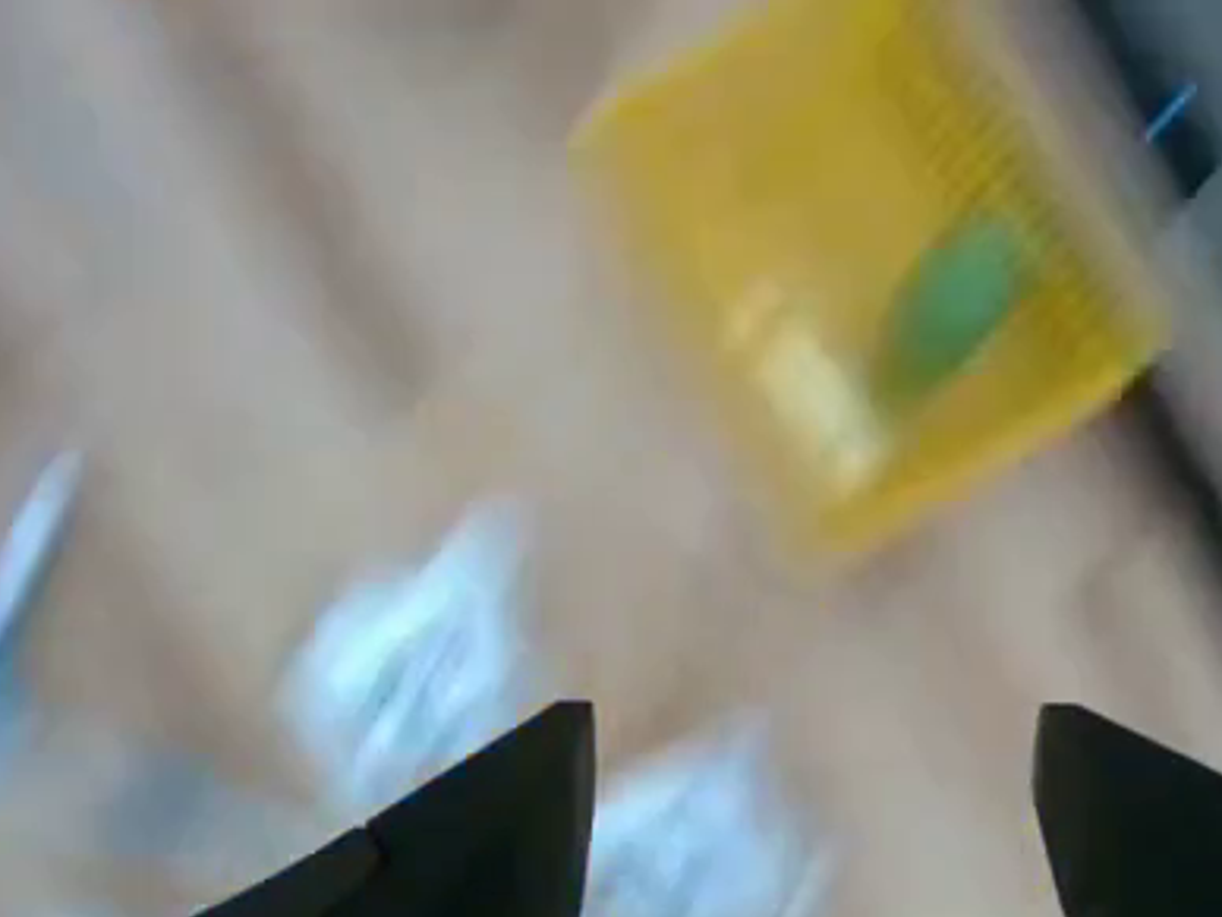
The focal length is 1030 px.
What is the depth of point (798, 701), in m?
0.36
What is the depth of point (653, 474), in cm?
36.1
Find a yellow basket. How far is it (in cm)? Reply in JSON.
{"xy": [833, 190], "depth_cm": 35.6}
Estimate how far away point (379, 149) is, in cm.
36.3
